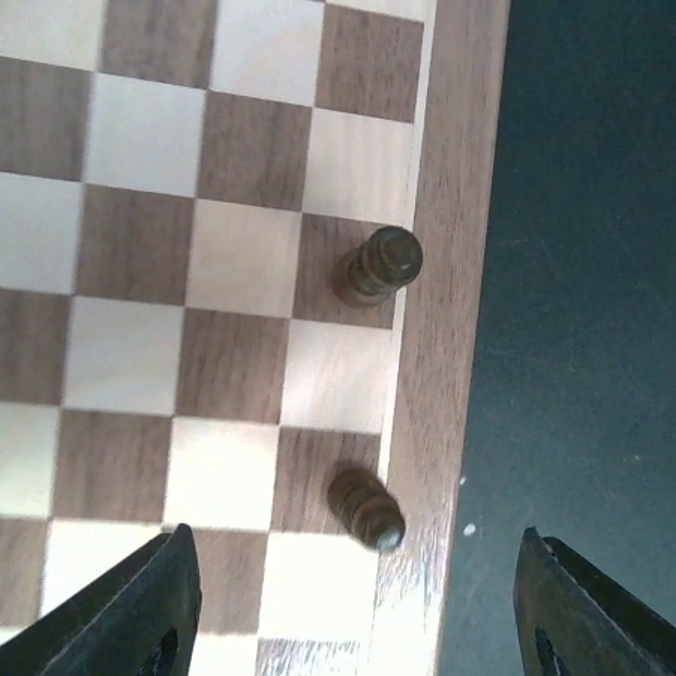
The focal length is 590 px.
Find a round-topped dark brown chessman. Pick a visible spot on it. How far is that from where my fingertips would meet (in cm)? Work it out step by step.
Where the fingertips would meet: at (359, 566), depth ≈ 9.6 cm
Round-topped dark brown chessman: at (361, 502), depth ≈ 14.3 cm
Forward = object depth - fingertip depth = 14.3 - 9.6 = 4.7 cm
Right of the fingertips ≈ 0.1 cm
Down from the fingertips ≈ 0.1 cm
Total distance = √(forward² + right² + down²) = √(4.7² + 0.1² + 0.1²) = 4.7 cm
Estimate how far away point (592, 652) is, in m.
0.066
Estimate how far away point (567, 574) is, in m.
0.075
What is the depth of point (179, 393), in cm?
16.4
